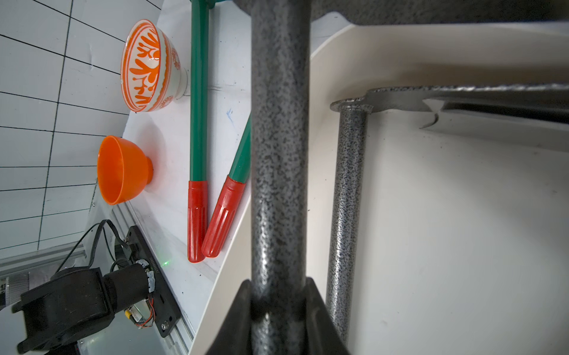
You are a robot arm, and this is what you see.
**Estimate the camera's range to the small hoe seen at x=279, y=153.**
2.7 inches

**Tell which is farther away: point x=351, y=198 or point x=63, y=165.**
Point x=63, y=165

**Under 14 inches from the camera, point x=202, y=106?**
Yep

**Depth to point x=291, y=108, please.**
2.7 inches

**How far back from the lens is point x=48, y=288?**
10.1 inches

**From where this photo was taken, how far away is point x=142, y=273?**
13.4 inches

**how far away is the small hoe seen at x=279, y=153 from point x=291, y=108**
0.6 inches

